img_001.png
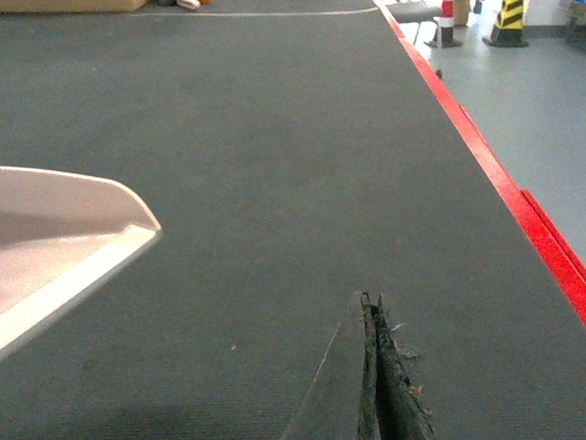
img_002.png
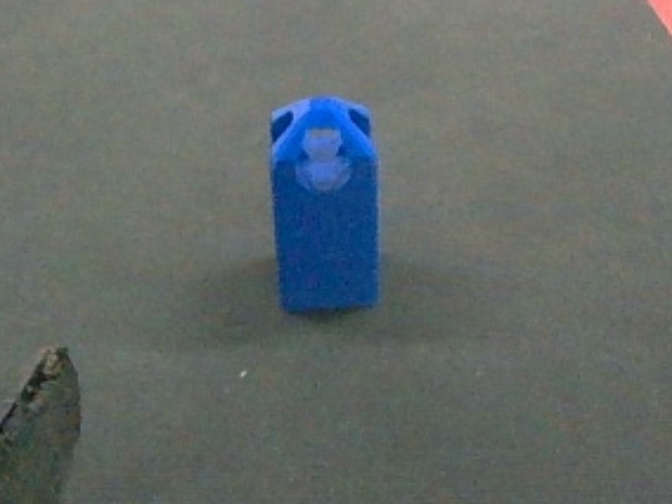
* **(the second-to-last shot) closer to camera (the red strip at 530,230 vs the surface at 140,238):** the surface at 140,238
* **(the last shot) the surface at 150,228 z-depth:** 500 mm
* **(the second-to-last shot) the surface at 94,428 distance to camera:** 334 mm
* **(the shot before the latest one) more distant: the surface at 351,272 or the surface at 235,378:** the surface at 351,272
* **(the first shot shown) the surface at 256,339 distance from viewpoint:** 388 mm
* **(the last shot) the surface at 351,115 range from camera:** 410 mm
